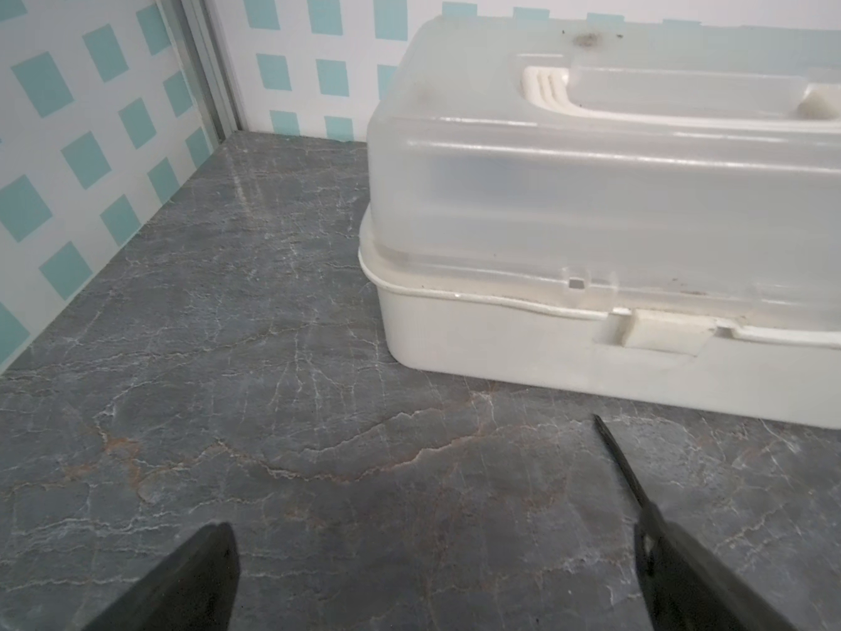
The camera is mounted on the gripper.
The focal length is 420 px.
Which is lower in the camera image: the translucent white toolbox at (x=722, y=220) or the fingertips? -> the fingertips
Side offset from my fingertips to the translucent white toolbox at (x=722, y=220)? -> right 10.1 cm
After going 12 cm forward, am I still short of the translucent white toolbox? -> nope
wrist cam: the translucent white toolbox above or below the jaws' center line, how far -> up 5.0 cm
